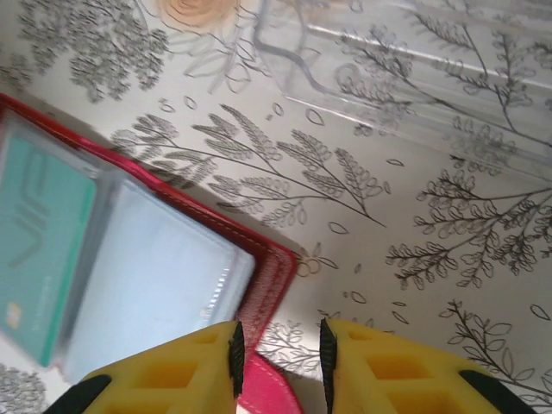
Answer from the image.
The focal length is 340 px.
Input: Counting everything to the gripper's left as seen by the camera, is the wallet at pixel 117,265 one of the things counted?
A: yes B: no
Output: A
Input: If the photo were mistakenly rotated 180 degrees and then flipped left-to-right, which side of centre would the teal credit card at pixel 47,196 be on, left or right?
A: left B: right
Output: A
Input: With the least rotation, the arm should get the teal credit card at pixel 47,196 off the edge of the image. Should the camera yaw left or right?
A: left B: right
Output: B
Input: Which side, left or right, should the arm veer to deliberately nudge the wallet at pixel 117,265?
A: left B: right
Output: A
